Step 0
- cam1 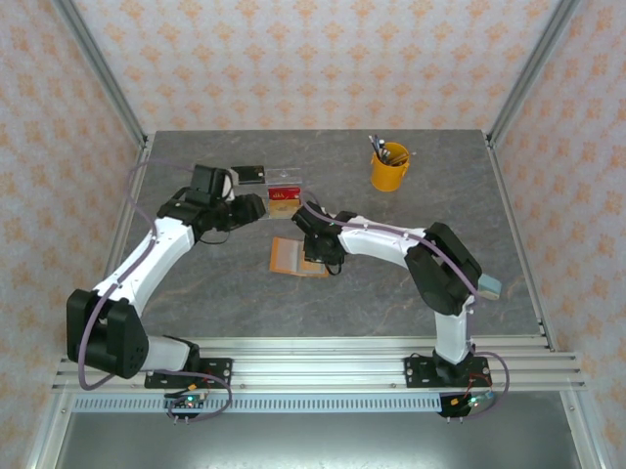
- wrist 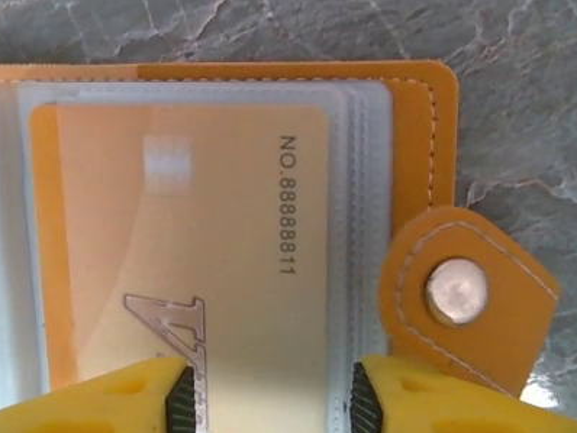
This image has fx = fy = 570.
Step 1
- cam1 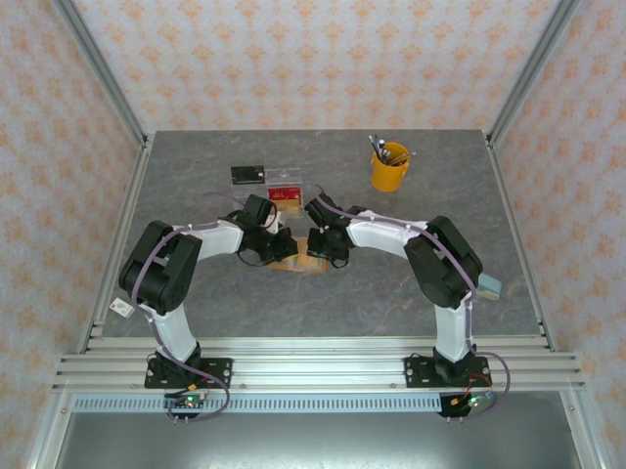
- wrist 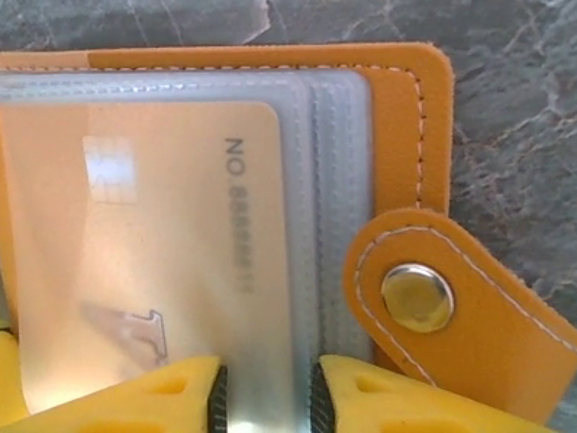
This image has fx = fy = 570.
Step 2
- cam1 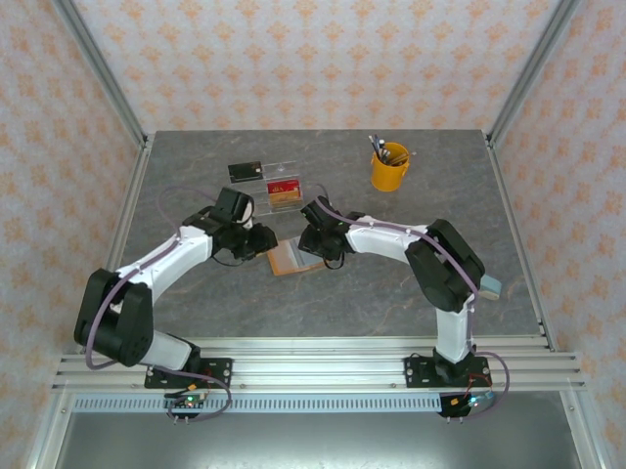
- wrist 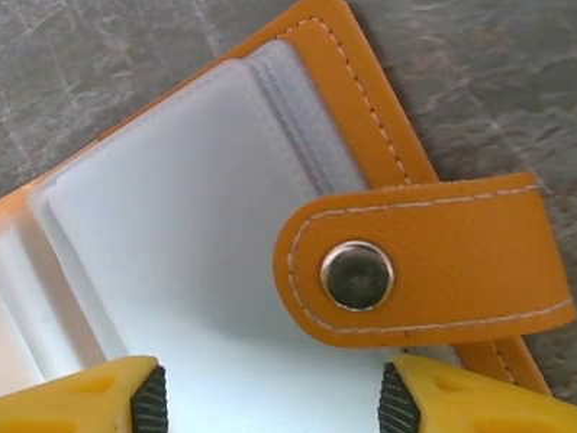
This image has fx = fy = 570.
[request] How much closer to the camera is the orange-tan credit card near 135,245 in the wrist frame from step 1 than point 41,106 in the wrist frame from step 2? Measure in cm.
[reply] 3.4
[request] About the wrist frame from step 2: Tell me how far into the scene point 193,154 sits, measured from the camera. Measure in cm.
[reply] 10.1
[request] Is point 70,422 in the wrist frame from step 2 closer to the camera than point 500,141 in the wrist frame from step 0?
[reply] Yes
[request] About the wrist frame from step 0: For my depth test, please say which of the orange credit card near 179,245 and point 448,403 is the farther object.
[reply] orange credit card near 179,245
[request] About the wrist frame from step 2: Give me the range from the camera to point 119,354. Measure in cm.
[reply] 11.7
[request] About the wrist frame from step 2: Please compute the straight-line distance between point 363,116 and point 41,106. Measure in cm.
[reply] 7.5
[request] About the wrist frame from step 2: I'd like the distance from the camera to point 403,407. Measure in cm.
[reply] 8.2
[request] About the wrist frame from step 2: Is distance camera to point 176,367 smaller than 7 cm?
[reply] No
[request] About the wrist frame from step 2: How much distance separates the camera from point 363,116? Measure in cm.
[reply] 9.4
